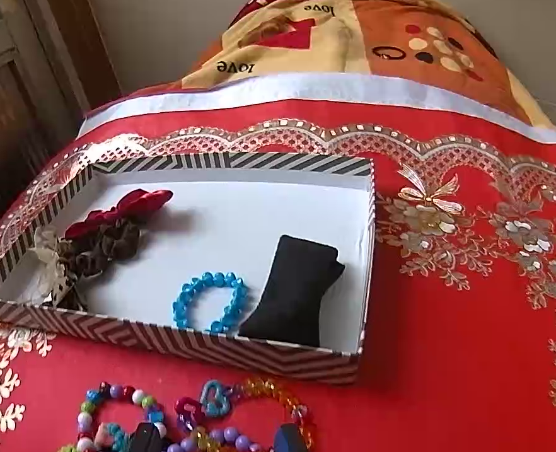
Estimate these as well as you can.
<question>From the camera's point of view, is the folded patterned blanket at (365, 35) or the black cushion at (293, 294) farther away?</question>
<answer>the folded patterned blanket</answer>
<question>which one closer to camera, the point at (57, 62) or the red bow at (123, 212)?</question>
<answer>the red bow at (123, 212)</answer>
<question>Can you tell how far the point at (236, 427) is from the camera? A rough figure will do.</question>
<answer>roughly 0.20 metres</answer>
